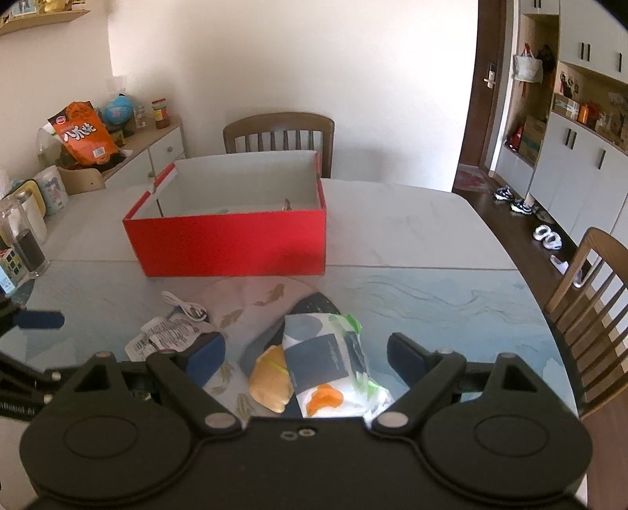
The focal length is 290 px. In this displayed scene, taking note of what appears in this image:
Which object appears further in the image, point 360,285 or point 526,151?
point 526,151

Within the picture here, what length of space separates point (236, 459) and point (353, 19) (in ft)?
4.155

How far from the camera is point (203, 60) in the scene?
36.66 inches

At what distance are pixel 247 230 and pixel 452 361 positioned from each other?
1.002 ft

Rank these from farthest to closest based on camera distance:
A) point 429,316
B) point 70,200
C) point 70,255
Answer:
point 70,200, point 70,255, point 429,316

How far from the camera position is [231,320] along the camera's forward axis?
35.2 cm

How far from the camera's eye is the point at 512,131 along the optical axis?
84.20 inches

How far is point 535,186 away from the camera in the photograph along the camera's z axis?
6.183 ft

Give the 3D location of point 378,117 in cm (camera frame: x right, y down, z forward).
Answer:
(29.7, -64.0, 109.3)

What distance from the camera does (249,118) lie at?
3.404 feet

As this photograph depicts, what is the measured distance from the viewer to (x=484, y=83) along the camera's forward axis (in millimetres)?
2065

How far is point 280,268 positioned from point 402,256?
0.192 metres

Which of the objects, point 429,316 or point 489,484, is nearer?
point 489,484

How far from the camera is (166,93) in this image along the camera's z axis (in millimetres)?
1021

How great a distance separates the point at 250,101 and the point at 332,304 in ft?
3.480

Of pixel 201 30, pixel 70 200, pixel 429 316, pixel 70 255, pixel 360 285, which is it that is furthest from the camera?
pixel 201 30

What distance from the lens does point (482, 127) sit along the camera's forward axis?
2400 mm

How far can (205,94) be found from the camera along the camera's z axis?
1038 millimetres

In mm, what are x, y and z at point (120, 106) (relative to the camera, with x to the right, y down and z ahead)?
(-819, -705, 929)

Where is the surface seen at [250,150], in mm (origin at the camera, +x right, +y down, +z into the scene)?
(-245, -494, 1140)

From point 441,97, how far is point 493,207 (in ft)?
5.091

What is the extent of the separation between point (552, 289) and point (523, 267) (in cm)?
26.1

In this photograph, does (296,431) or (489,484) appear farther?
(296,431)
